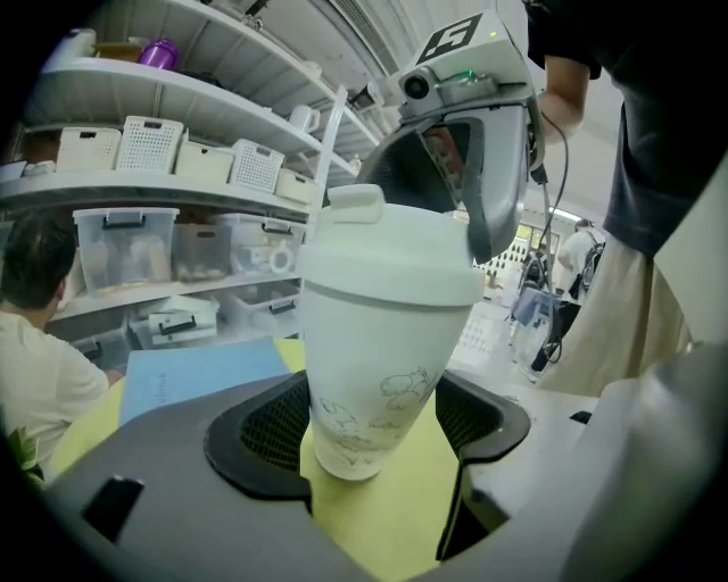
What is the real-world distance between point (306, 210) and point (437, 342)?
3.800 feet

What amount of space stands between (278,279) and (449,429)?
1037 mm

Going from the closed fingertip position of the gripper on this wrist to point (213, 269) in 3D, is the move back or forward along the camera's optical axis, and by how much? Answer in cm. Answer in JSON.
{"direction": "forward", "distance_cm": 49.0}

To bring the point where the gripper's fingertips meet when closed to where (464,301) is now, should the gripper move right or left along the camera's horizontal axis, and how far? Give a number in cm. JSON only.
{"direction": "right", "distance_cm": 2.6}

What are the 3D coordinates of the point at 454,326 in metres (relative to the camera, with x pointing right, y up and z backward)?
(0.034, -0.015, -0.065)

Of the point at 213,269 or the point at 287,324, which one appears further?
the point at 287,324

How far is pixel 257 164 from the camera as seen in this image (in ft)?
2.064

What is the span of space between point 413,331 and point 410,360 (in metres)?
0.014

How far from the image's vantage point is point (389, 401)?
0.073 m

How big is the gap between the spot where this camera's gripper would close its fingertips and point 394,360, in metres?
0.053

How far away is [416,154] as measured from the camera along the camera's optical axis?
0.115 m

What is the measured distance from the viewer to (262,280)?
0.838m

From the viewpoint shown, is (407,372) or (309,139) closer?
(407,372)

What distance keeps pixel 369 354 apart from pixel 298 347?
0.261m

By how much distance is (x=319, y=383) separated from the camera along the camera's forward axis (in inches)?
3.22

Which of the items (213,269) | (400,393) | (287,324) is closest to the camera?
(400,393)

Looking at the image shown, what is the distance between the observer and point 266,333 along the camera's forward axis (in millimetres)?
1008

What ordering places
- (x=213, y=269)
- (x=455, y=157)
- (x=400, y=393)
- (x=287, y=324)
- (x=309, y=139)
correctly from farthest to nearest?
(x=287, y=324), (x=309, y=139), (x=213, y=269), (x=455, y=157), (x=400, y=393)

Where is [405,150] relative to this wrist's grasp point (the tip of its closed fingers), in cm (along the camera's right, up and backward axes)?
(2.0, 16.3, -0.3)

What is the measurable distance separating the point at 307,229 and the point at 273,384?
45.04 inches

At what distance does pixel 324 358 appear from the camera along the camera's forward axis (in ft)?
0.240

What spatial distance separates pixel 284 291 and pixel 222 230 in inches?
26.12

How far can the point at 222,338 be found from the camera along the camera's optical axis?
0.795 meters

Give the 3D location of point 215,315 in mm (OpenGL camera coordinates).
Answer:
(-771, -126, -687)

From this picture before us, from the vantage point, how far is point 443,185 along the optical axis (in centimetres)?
13.8

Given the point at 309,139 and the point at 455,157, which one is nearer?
the point at 455,157

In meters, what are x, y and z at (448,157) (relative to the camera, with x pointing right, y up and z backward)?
(0.065, 0.110, -0.115)
